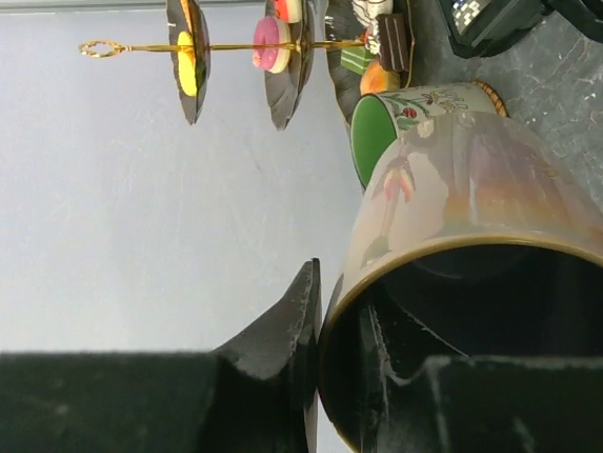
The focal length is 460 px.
Which one is farther, camera-wise: pixel (587, 250) or pixel (72, 230)?
pixel (72, 230)
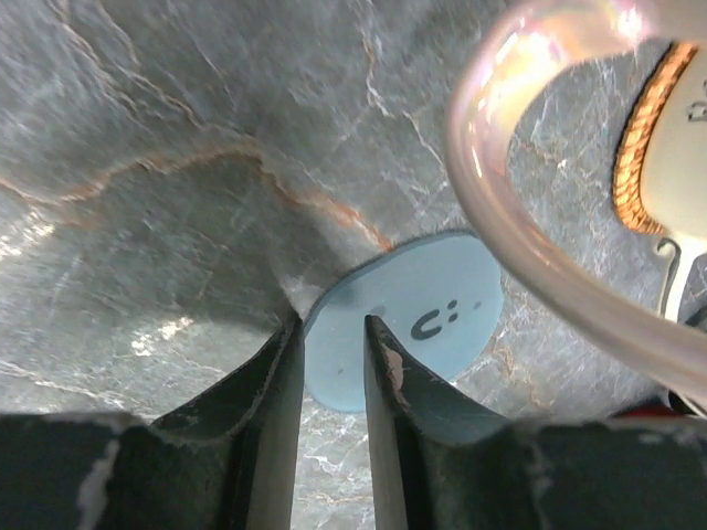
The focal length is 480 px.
Which one is farther, camera-wise: pixel (281, 129) or pixel (286, 256)?
pixel (286, 256)
